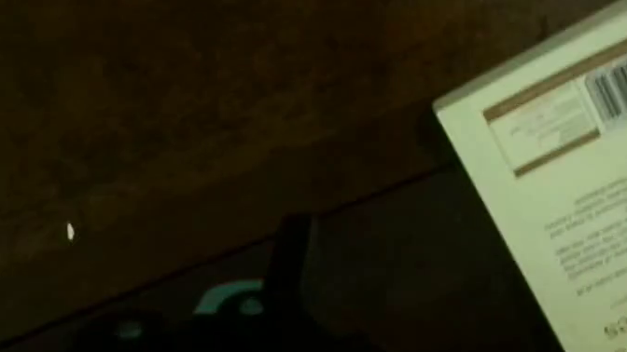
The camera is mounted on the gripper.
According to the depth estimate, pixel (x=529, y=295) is 14.7 inches from the camera.
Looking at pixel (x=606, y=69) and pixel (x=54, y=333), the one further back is pixel (x=54, y=333).
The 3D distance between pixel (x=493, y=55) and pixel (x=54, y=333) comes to 11.1 inches.
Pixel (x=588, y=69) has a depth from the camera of 12.5 inches.
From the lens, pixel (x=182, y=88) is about 14.0 inches away.
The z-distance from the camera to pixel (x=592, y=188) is 13.1 inches.
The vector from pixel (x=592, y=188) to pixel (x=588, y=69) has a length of 2.4 inches.
